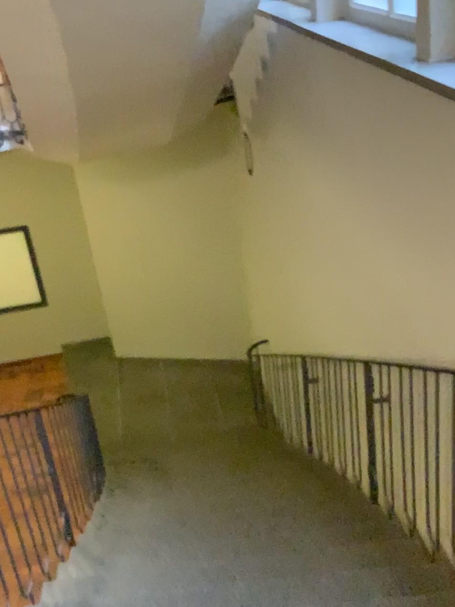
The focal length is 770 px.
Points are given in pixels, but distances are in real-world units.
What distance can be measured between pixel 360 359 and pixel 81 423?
1.83 m

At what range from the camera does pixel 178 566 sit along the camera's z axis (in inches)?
130

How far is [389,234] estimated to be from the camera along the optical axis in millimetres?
3422

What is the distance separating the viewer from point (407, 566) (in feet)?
10.0

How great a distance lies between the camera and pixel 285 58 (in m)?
4.48

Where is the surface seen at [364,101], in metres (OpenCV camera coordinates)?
(0.60, -0.89, 3.43)

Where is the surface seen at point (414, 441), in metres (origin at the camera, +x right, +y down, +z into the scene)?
(0.80, 0.59, 3.28)

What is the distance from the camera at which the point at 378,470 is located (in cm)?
394

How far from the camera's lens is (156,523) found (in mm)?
4165

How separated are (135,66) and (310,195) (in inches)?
50.0

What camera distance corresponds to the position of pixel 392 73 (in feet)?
9.94

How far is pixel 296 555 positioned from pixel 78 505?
1396 millimetres

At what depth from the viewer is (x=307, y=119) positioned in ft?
14.0

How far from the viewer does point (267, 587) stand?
2.89 meters

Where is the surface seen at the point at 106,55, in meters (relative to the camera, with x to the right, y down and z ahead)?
(-0.67, -1.38, 4.28)
